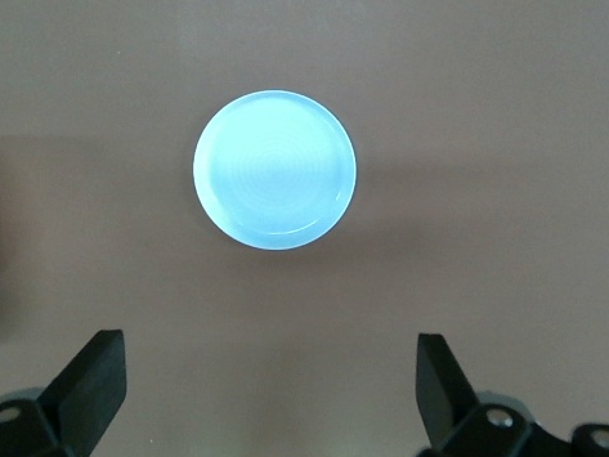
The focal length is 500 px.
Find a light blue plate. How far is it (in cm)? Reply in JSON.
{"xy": [274, 165], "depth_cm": 58.2}
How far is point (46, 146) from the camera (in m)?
0.578
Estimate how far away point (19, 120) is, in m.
0.573
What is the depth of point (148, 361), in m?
0.625
